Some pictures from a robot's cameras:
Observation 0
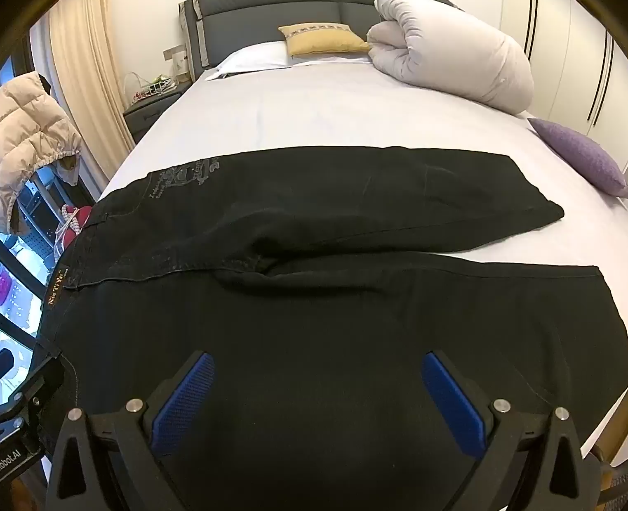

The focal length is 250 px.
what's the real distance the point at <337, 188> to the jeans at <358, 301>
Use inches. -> 5.9
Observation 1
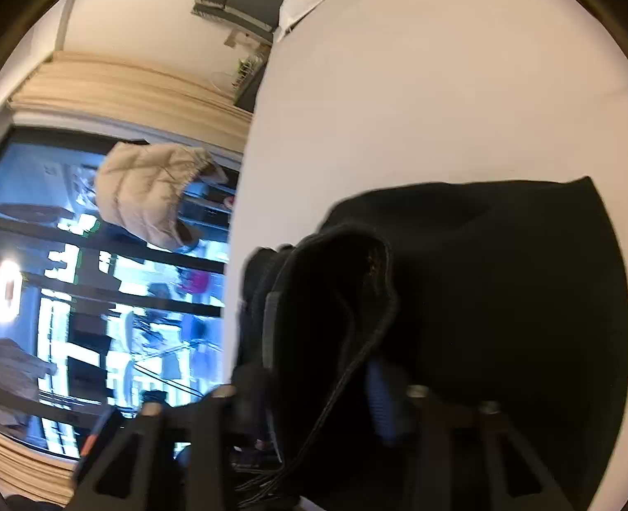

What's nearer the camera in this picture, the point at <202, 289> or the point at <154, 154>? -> point at <154, 154>
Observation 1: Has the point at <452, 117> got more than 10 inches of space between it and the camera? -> Nope.
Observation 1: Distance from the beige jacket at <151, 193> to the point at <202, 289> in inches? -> 61.2
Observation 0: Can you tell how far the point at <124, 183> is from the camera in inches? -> 14.9
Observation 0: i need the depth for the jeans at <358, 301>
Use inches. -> 7.4
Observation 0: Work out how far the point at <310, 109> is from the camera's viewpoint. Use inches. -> 20.3
